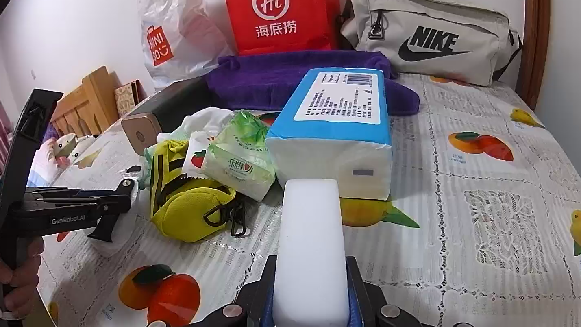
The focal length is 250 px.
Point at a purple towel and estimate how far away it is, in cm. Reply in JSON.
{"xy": [250, 92], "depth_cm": 32.0}
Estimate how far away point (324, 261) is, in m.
0.10
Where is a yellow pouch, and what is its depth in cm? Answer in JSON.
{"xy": [180, 199], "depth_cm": 15.8}
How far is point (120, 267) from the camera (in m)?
0.17
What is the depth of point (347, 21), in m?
0.43
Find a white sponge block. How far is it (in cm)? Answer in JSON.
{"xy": [311, 298], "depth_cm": 8.5}
